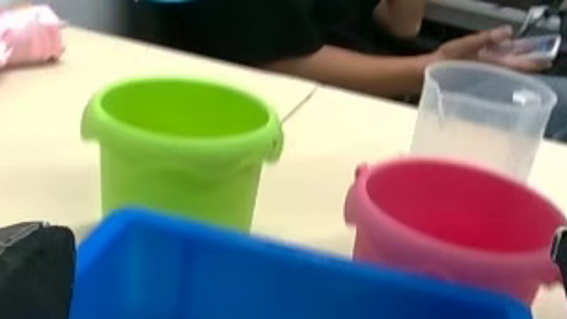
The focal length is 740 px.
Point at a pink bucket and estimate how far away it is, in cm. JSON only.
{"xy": [456, 198], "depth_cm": 39.5}
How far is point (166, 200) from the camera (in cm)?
39.1
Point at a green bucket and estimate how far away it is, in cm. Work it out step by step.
Pixel: (153, 148)
Edge pixels: (82, 136), (267, 162)
Apparent size = √((267 - 82)² + (162 - 136)²) = 187 px
Actual size ≈ 10.2 cm
Distance = focal length × actual size / apparent size = 740 × 10.2 / 187 = 40.4 cm
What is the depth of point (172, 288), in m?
0.333
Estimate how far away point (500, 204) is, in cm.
38.5
